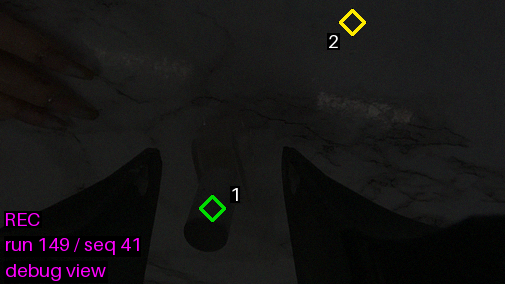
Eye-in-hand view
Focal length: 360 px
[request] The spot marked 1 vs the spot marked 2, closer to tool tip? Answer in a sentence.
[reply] The fingertips lie closer to one of the spot marked 1 and the spot marked 2: the spot marked 1.
